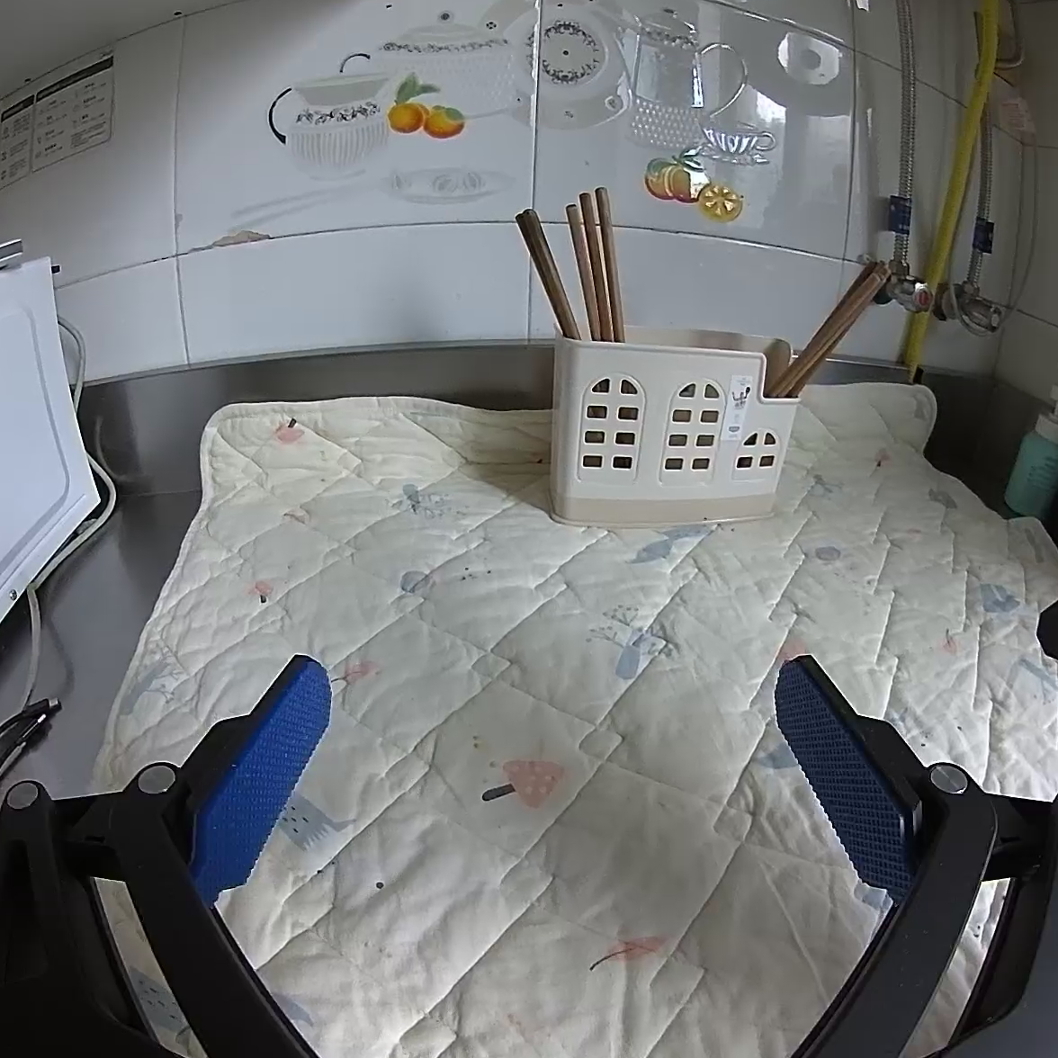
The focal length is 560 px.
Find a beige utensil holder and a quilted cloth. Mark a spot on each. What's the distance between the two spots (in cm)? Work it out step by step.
Beige utensil holder: pixel (664, 423), depth: about 39.0 cm
Quilted cloth: pixel (554, 853), depth: about 19.5 cm
Gap across the image: about 21.6 cm
Depth gap = 39.0 - 19.5 = 19.5 cm
Distance = sqrt(gap across the image^2 + depth gap^2) = sqrt(21.6^2 + 19.5^2) = 29.1 cm
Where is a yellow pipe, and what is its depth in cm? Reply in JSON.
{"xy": [954, 195], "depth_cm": 41.6}
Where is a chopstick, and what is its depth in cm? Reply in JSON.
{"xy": [529, 224], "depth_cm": 31.1}
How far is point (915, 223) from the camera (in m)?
0.474
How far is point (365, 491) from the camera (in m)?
0.453
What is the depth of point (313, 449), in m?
0.456
